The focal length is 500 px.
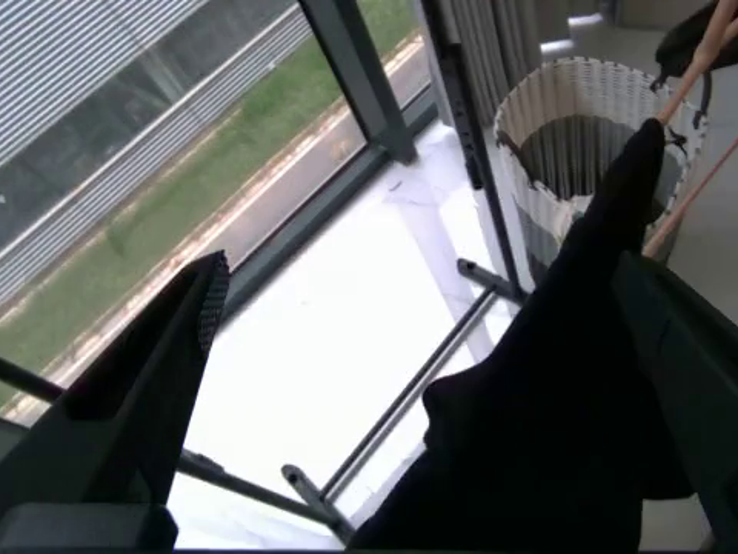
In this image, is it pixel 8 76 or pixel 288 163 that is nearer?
pixel 8 76

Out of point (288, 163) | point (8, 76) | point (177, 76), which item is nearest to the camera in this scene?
point (8, 76)

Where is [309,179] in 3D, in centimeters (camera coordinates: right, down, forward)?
(-19.9, -32.6, 168.8)

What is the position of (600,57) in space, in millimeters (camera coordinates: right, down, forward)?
(791, -751, 1705)

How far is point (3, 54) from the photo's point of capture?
40.68 inches

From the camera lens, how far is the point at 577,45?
5.833 feet

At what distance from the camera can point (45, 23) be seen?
1056mm

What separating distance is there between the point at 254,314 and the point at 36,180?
671 millimetres

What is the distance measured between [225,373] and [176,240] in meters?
0.41

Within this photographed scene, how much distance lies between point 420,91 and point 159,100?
3.039 ft

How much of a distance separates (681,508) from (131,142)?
137.7 cm

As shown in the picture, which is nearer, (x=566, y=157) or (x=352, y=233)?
(x=566, y=157)

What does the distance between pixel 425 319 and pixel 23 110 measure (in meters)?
1.06

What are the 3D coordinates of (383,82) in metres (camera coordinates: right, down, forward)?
(0.043, -0.588, 1.522)

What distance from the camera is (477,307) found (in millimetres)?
1316

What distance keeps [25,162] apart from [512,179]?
42.23 inches

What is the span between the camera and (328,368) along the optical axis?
4.545ft

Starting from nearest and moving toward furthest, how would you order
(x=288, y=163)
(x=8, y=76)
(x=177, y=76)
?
1. (x=8, y=76)
2. (x=177, y=76)
3. (x=288, y=163)

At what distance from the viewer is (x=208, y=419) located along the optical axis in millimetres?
1418

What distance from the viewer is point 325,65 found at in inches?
60.90

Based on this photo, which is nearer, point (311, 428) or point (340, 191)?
point (311, 428)

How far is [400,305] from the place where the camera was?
1.42 metres

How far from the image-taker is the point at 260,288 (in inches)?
64.08
